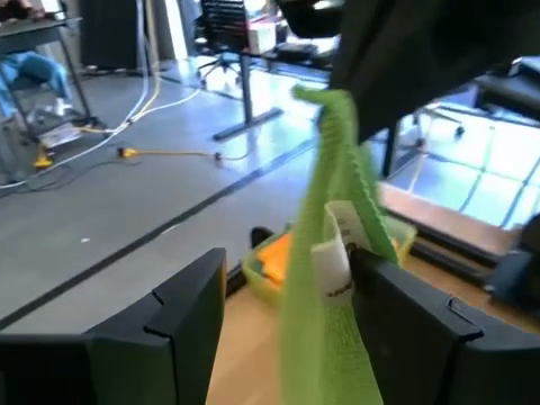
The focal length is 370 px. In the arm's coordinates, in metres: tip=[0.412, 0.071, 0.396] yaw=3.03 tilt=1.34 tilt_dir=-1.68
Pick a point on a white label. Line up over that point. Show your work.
White label: pixel (331, 266)
Going straight down, the gripper lands at: (288, 294)
Offset right in the picture ~ 0.011 m
Offset up in the picture ~ -0.008 m, after correcting for the viewing angle (in raw pixels, the point is above the landing spot)
Picture right, in the arm's axes = (cos(yaw), sin(yaw)) = (cos(3.03), sin(3.03)) = (-0.994, 0.111)
Picture up, in the arm's axes = (-sin(yaw), cos(yaw)) = (-0.111, -0.994)
Move = offset right * picture right + offset up * picture up = 0.011 * (-0.994, 0.111) + (-0.008) * (-0.111, -0.994) = (-0.010, 0.009) m
Target = tip + move = (0.412, 0.071) + (-0.010, 0.009) = (0.402, 0.080) m
Length of the move = sqrt((-0.010)**2 + 0.009**2) = 0.013 m
Lined up to begin with (within 0.02 m)? 0.013 < 0.02, so yes
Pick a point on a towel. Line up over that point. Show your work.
Towel: pixel (336, 225)
Going straight down, the gripper lands at: (288, 294)
Offset right in the picture ~ 0.014 m
Offset up in the picture ~ 0.003 m
Picture right, in the arm's axes = (cos(yaw), sin(yaw)) = (cos(3.03), sin(3.03)) = (-0.994, 0.111)
Picture up, in the arm's axes = (-sin(yaw), cos(yaw)) = (-0.111, -0.994)
Move = offset right * picture right + offset up * picture up = 0.014 * (-0.994, 0.111) + 0.003 * (-0.111, -0.994) = (-0.014, -0.001) m
Target = tip + move = (0.412, 0.071) + (-0.014, -0.001) = (0.398, 0.070) m
Length of the move = sqrt((-0.014)**2 + (-0.001)**2) = 0.014 m
Lined up to begin with (within 0.02 m)? 0.014 < 0.02, so yes
